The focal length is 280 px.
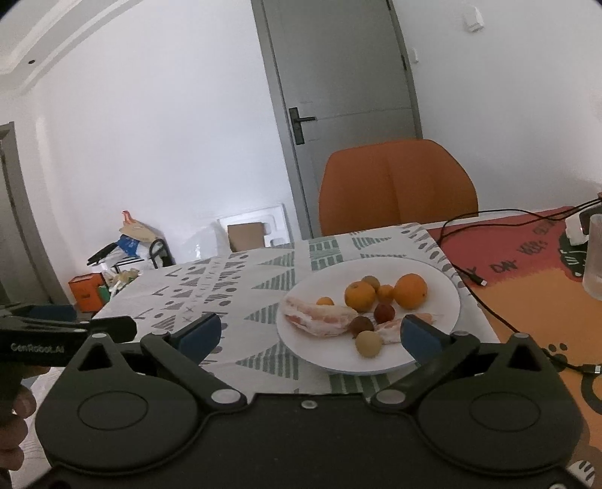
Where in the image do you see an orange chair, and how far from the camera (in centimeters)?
[395,184], 79.3 centimeters

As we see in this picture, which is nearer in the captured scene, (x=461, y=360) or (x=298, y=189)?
(x=461, y=360)

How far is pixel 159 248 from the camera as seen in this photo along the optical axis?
70.38 inches

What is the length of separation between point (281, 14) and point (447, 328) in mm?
1859

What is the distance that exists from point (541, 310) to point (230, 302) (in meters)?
0.432

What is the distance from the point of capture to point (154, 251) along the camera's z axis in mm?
1734

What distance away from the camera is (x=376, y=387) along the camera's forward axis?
0.232 meters

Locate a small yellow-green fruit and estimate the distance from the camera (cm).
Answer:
(369, 343), 25.7 cm

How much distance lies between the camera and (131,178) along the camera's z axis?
66.35 inches

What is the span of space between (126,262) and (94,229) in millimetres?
544

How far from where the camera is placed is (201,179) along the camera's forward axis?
1.707 meters

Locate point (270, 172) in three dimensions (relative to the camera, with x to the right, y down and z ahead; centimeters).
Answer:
(-24.2, -47.1, 169.1)

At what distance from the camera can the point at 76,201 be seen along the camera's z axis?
1.735m

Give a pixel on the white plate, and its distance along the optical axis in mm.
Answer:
[448,320], 244 mm

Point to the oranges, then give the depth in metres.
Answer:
(410, 292), 0.300 metres

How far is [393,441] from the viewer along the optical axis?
4.2 cm

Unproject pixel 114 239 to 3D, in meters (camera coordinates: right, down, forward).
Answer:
(-1.565, -0.072, 1.866)

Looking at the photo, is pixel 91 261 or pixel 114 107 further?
pixel 91 261

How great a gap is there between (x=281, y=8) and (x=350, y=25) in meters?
0.442

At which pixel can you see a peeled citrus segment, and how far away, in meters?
(320, 320), 0.294 meters

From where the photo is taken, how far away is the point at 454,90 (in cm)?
100.9

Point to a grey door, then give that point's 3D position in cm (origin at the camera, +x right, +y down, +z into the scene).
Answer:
(339,75), at (17.5, -103.1, 144.3)

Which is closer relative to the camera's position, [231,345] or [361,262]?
[231,345]
